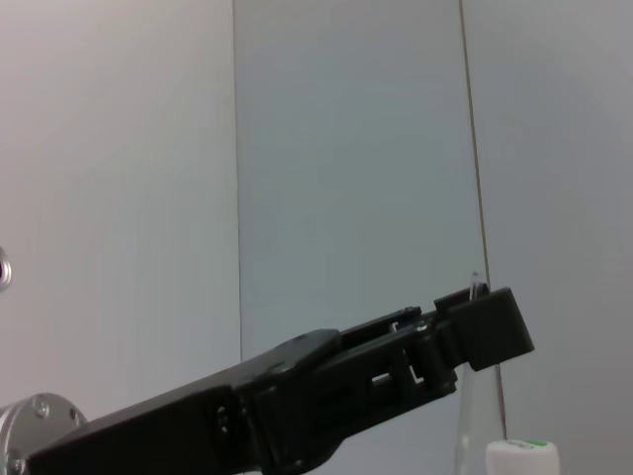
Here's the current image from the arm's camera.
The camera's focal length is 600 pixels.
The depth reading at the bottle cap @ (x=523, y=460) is 26.9 centimeters.
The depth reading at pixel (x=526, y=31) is 55.2 centimeters.
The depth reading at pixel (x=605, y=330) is 48.0 centimeters.
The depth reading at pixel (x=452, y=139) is 60.0 centimeters.
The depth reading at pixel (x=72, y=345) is 68.2 centimeters.
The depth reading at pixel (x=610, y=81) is 49.3 centimeters.
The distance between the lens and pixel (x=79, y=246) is 70.1 centimeters.
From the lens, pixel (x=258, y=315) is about 80.9 centimeters away.
